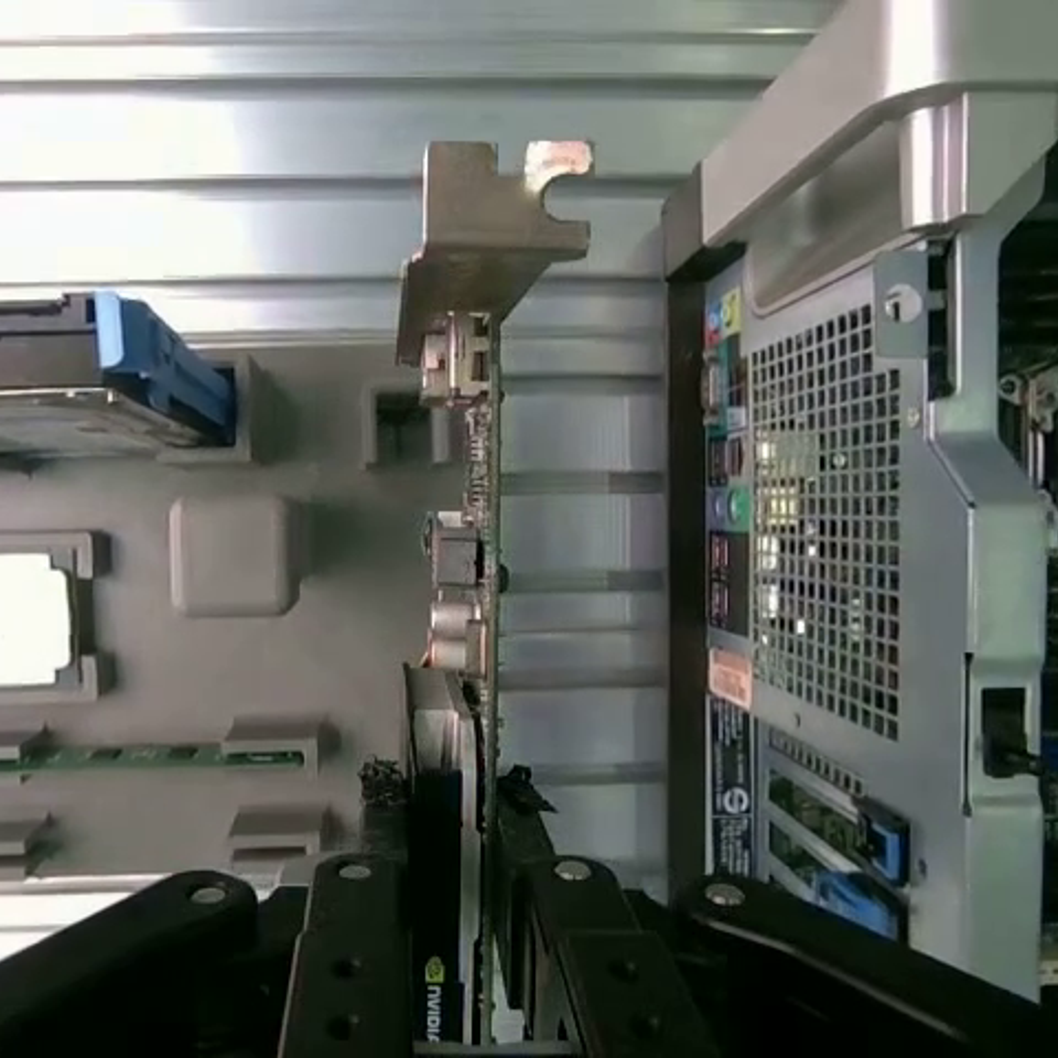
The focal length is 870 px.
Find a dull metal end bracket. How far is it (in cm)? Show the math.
Pixel: (490, 232)
Endpoints: (420, 251), (583, 256)
Apparent size = √((583 - 420)² + (256 - 251)²) = 163 px
Actual size ≈ 2.2 cm
Depth = focal length × actual size / apparent size = 870 × 2.2 / 163 = 11.7 cm
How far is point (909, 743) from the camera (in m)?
0.207
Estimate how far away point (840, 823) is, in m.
0.254
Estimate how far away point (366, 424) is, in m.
0.304
